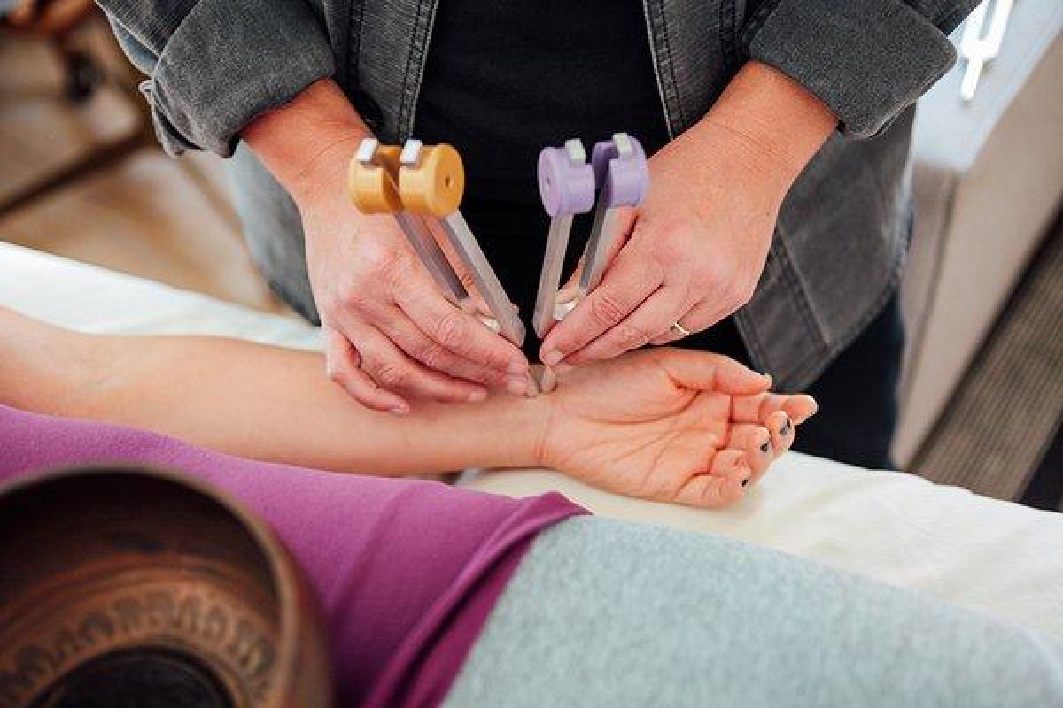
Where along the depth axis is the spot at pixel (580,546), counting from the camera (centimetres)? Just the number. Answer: 90.5
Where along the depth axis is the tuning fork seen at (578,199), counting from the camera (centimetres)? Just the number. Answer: 87.8
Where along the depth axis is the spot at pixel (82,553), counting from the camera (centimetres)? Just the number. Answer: 81.6
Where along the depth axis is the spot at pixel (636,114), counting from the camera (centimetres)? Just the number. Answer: 117.7
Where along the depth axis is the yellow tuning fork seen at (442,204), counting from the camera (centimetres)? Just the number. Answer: 86.0
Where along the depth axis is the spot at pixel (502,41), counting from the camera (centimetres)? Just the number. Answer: 113.4
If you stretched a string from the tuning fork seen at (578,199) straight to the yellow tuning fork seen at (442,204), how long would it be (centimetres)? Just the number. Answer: 8.4
